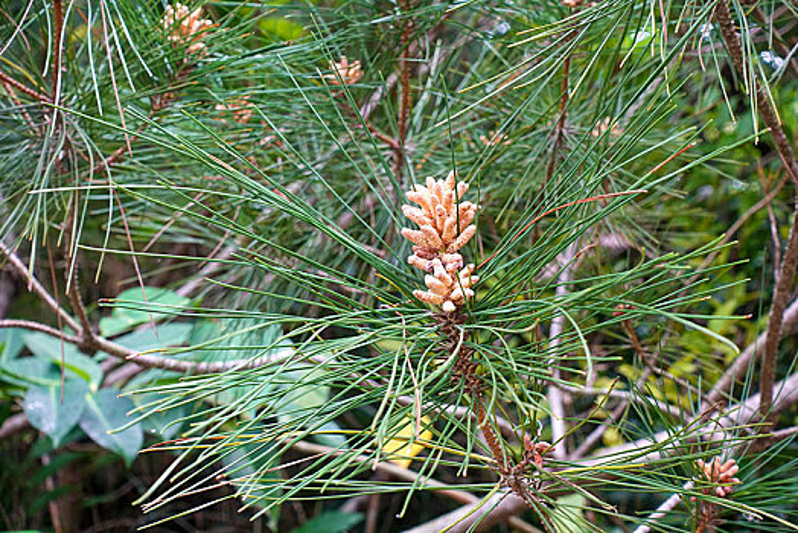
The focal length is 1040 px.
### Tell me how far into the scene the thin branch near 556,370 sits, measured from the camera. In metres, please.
0.581 m

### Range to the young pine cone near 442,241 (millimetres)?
389 mm

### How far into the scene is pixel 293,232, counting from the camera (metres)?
0.547 m

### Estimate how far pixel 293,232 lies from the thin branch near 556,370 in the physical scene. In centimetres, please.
16.6 cm

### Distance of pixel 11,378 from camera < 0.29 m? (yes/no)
No

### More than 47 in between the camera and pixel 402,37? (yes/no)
No

